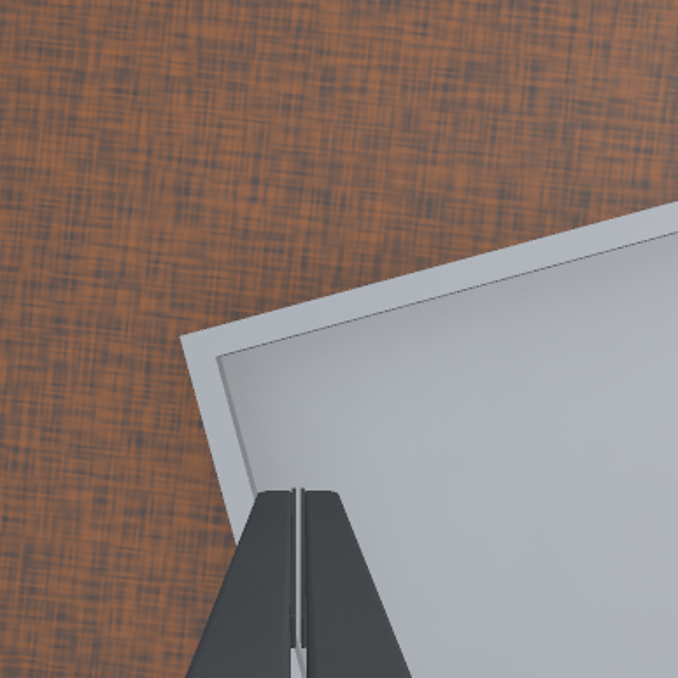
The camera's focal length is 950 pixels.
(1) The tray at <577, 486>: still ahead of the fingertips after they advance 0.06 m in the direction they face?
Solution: Yep
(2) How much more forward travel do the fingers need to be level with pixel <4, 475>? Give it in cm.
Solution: Ignoring sideways offset, pixel <4, 475> is ahead of the fingertips along the gripper's pointing direction by 11.7 cm.
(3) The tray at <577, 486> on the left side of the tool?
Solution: Nope
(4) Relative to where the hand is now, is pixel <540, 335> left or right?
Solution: With respect to the fingers, pixel <540, 335> is located on the right.
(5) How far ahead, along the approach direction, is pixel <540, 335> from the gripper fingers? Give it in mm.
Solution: The forward distance from the fingertips along the approach axis to pixel <540, 335> is 131 mm.
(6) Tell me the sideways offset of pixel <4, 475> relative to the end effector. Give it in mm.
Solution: Relative to the jaws, the side-to-side position of pixel <4, 475> is 86 mm left.
